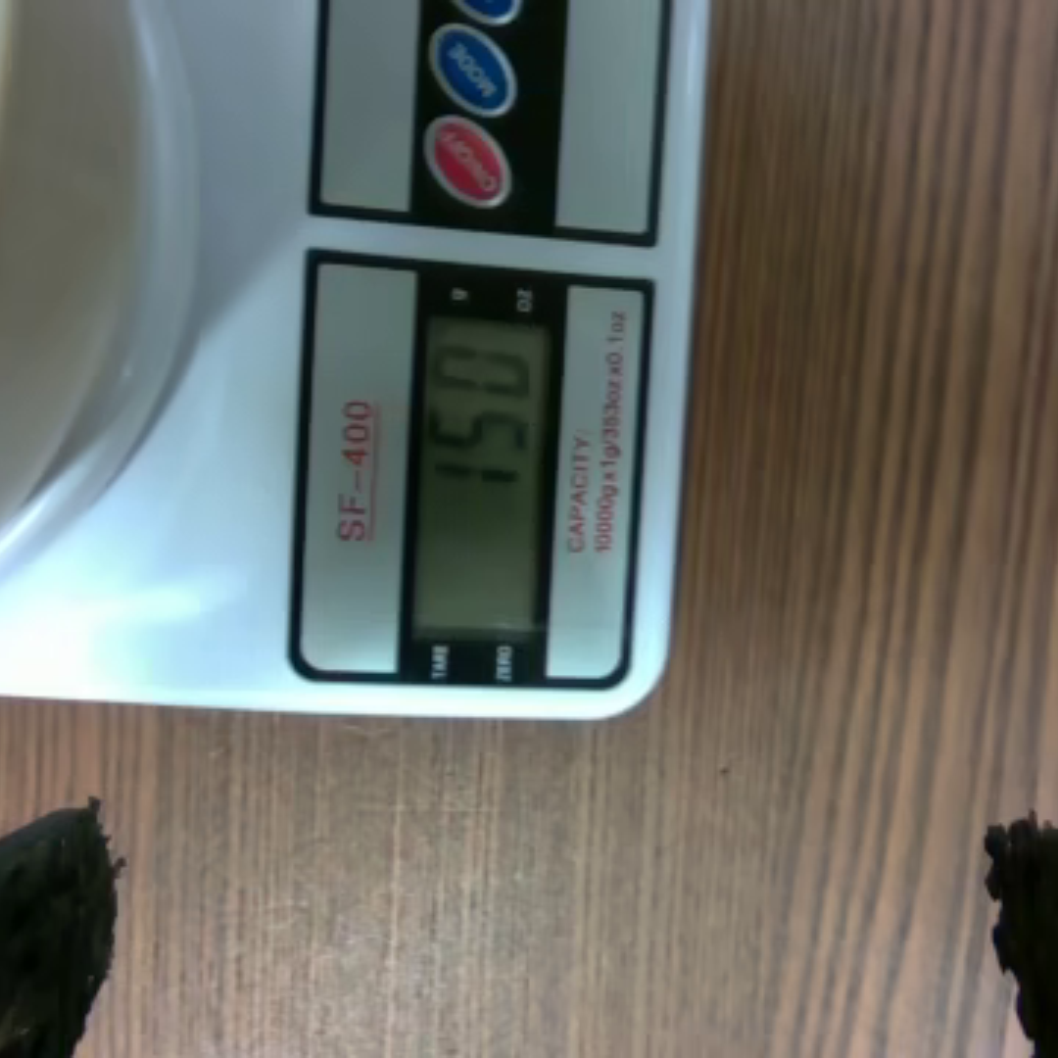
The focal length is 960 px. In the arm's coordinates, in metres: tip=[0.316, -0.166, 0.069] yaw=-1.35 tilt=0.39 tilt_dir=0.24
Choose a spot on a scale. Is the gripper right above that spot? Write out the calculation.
Scale: at (371, 539)
Going straight down, the gripper lands at: (578, 709)
Gap right in the image ≈ -0.032 m
Gap up in the image ≈ 0.029 m
Image right, in the arm's axes = (cos(yaw), sin(yaw)) = (cos(-1.35), sin(-1.35)) = (0.219, -0.976)
Image up, in the arm's axes = (-sin(yaw), cos(yaw)) = (0.976, 0.219)
Move = gap right × image right + gap up × image up = -0.032 × (0.219, -0.976) + 0.029 × (0.976, 0.219) = (0.021, 0.038) m
Target = tip + move = (0.316, -0.166) + (0.021, 0.038) = (0.337, -0.128) m
Distance to move = √(0.021² + 0.038²) = 0.043 m
Lined up (within 0.02 m)? 0.043 ≥ 0.02, so no
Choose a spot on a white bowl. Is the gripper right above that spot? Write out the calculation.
White bowl: at (10, 351)
Going straight down, the gripper lands at: (578, 709)
Gap right in the image ≈ -0.048 m
Gap up in the image ≈ 0.050 m
Image right, in the arm's axes = (cos(yaw), sin(yaw)) = (cos(-1.35), sin(-1.35)) = (0.219, -0.976)
Image up, in the arm's axes = (-sin(yaw), cos(yaw)) = (0.976, 0.219)
Move = gap right × image right + gap up × image up = -0.048 × (0.219, -0.976) + 0.050 × (0.976, 0.219) = (0.038, 0.058) m
Target = tip + move = (0.316, -0.166) + (0.038, 0.058) = (0.354, -0.108) m
Distance to move = √(0.038² + 0.058²) = 0.069 m
Lined up (within 0.02 m)? 0.069 ≥ 0.02, so no
